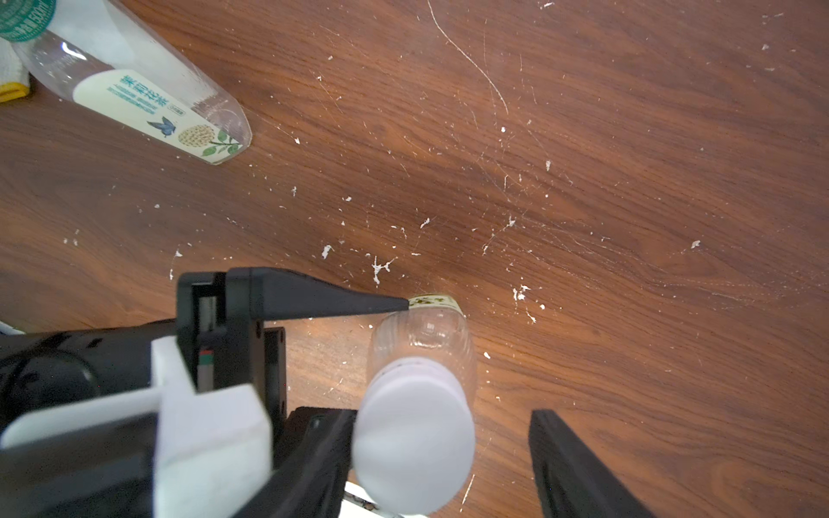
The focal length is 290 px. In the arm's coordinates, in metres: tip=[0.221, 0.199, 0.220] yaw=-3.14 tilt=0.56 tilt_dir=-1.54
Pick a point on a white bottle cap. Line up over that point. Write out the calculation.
White bottle cap: pixel (412, 441)
Where the gripper would land: (430, 426)
Offset right in the picture ≈ -0.005 m
Offset up in the picture ≈ 0.001 m
Picture right, in the arm's axes = (cos(yaw), sin(yaw)) = (cos(-3.14), sin(-3.14)) = (-1.000, -0.002)
Picture up, in the arm's axes = (-sin(yaw), cos(yaw)) = (0.002, -1.000)
Move = offset right × picture right + offset up × picture up = -0.005 × (-1.000, -0.002) + 0.001 × (0.002, -1.000) = (0.005, -0.001) m
Target = tip + move = (0.221, 0.199) + (0.005, -0.001) = (0.226, 0.198) m
Length of the move = √(0.005² + (-0.001)²) = 0.005 m
Lined up already (within 0.02 m)? 0.005 < 0.02, so yes
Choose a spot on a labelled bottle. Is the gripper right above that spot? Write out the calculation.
Labelled bottle: pixel (87, 49)
Where the gripper would land: (430, 426)
Offset right in the picture ≈ -0.213 m
Offset up in the picture ≈ 0.176 m
Picture right, in the arm's axes = (cos(yaw), sin(yaw)) = (cos(-3.14), sin(-3.14)) = (-1.000, -0.002)
Picture up, in the arm's axes = (-sin(yaw), cos(yaw)) = (0.002, -1.000)
Move = offset right × picture right + offset up × picture up = -0.213 × (-1.000, -0.002) + 0.176 × (0.002, -1.000) = (0.213, -0.176) m
Target = tip + move = (0.221, 0.199) + (0.213, -0.176) = (0.434, 0.023) m
Length of the move = √(0.213² + (-0.176)²) = 0.276 m
Lined up (within 0.02 m)? 0.276 ≥ 0.02, so no
